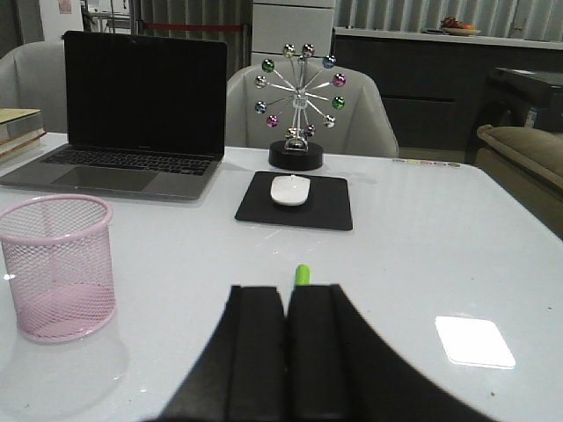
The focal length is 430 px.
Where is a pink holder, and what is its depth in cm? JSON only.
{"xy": [51, 272], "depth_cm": 33.5}
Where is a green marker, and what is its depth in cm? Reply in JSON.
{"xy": [302, 272], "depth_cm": 44.9}
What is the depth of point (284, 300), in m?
0.434
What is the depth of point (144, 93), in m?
0.802
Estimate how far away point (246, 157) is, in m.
0.850
